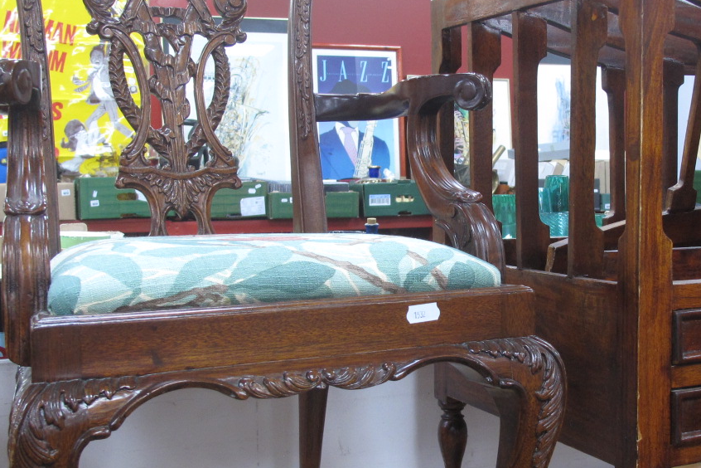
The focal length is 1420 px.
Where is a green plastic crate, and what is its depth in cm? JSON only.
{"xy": [329, 202], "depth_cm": 417.5}
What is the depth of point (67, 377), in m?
1.999
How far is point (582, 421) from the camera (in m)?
2.323
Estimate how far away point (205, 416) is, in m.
2.549
